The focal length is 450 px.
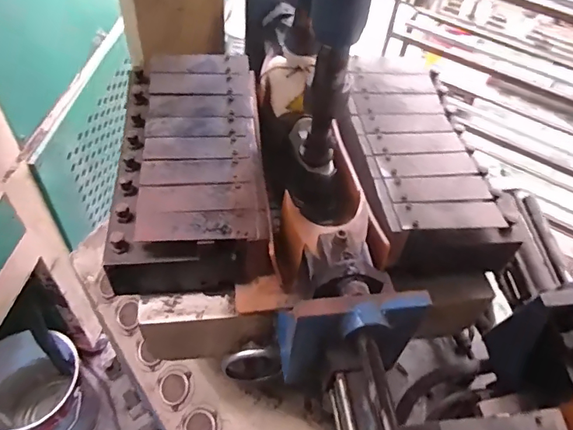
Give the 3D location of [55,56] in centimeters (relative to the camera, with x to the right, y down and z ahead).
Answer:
(-62.8, -42.9, 122.6)

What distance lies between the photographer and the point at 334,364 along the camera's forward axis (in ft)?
1.554

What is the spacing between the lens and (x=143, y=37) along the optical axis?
2.663ft

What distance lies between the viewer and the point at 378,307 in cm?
44.2

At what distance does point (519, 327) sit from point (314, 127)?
0.417 m

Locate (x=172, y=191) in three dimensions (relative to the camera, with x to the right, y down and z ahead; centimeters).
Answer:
(-15.4, -3.1, 60.1)

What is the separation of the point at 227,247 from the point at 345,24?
0.298m

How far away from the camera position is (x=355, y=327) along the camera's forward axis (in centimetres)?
43.6

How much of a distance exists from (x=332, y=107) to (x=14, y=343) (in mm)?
1406

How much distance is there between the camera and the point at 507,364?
675 millimetres

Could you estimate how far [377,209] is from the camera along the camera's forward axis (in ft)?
2.006

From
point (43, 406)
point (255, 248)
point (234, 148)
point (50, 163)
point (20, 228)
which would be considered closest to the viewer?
point (255, 248)

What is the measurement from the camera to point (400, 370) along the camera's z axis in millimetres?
933

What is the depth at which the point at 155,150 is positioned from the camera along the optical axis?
65.6 cm

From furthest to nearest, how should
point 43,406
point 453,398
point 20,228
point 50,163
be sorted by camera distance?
point 43,406 > point 50,163 > point 20,228 > point 453,398

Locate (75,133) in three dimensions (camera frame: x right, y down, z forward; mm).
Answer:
(-589, -227, 1250)

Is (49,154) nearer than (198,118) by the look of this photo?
No

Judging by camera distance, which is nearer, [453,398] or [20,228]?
[453,398]

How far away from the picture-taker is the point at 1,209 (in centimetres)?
95.9

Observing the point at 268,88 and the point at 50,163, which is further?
the point at 50,163

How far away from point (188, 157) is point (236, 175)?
8.0 cm

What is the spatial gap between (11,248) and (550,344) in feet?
3.516

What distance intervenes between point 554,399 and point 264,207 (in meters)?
0.477
